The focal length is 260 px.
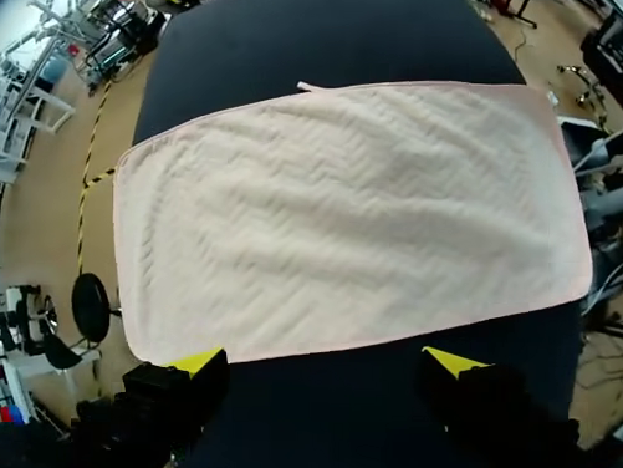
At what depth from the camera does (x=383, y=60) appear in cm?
31.8

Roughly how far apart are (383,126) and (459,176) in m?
0.112

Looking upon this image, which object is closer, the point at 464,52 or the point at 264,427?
the point at 264,427

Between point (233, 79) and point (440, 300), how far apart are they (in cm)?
42.7

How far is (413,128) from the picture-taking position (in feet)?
0.977

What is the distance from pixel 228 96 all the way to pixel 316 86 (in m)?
0.134

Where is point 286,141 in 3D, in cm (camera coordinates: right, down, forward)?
(-3.2, -11.7, 31.7)

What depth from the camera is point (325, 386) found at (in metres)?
0.273

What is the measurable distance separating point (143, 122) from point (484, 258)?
0.564 m

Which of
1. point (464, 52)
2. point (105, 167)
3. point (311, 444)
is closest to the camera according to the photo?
point (311, 444)

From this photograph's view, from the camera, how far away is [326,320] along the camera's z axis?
28.0 cm

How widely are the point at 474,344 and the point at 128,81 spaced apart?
2.339m

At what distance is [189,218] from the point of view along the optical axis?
1.060 feet

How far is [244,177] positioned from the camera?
31.8cm

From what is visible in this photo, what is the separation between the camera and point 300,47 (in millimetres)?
342

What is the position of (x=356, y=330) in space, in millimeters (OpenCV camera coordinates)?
(49, 106, 274)

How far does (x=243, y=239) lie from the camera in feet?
1.003

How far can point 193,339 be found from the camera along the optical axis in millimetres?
299

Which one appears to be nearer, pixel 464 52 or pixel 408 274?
pixel 408 274

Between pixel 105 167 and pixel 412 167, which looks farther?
pixel 105 167

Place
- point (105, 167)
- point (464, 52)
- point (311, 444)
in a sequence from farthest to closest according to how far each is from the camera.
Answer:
point (105, 167) > point (464, 52) > point (311, 444)

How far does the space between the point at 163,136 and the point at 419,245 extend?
40.0cm

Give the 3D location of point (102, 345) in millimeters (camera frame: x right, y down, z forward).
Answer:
(-1325, 661, 1153)
